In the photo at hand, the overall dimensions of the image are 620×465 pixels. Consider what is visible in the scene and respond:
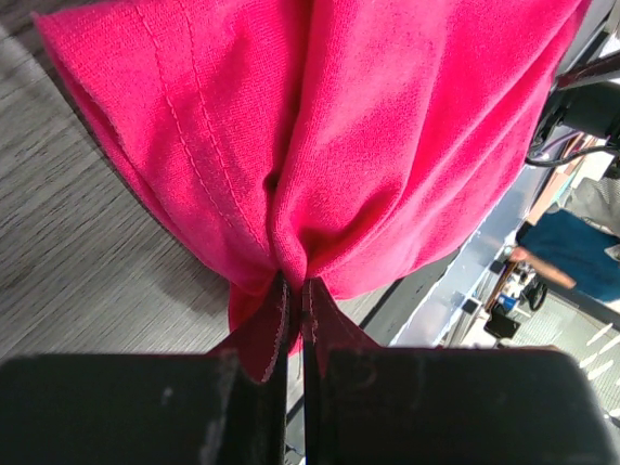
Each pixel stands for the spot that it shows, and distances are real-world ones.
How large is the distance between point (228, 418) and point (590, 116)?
58.5 centimetres

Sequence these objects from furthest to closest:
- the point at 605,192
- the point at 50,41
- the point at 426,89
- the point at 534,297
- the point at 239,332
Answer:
1. the point at 534,297
2. the point at 605,192
3. the point at 426,89
4. the point at 239,332
5. the point at 50,41

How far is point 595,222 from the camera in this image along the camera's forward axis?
1.57 metres

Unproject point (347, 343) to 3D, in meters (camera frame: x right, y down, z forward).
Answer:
(0.007, 0.022, 0.086)

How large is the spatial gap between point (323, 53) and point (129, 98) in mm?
43

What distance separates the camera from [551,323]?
4.06m

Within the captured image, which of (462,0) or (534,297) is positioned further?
(534,297)

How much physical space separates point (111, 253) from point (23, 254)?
2.1 centimetres

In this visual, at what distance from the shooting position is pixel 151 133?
0.295 feet

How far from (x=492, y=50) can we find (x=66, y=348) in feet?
0.51

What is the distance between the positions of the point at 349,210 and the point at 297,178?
0.080 ft

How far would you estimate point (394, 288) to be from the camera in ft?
1.19

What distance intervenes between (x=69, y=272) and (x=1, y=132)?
0.124 ft

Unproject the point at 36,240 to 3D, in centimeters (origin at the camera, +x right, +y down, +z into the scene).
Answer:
(-5.8, 0.2, 8.9)

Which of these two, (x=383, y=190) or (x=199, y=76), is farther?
(x=383, y=190)

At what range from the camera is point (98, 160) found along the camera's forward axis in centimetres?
9.1

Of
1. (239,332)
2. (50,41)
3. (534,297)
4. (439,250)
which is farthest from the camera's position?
(534,297)

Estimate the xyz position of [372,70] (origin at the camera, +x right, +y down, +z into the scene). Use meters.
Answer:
(0.016, -0.040, 0.106)

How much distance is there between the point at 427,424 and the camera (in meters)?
0.03

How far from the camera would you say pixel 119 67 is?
7.6 cm

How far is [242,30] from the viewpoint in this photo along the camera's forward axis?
89 millimetres

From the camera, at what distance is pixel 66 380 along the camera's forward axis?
0.03 meters

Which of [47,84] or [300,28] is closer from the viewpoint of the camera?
[47,84]
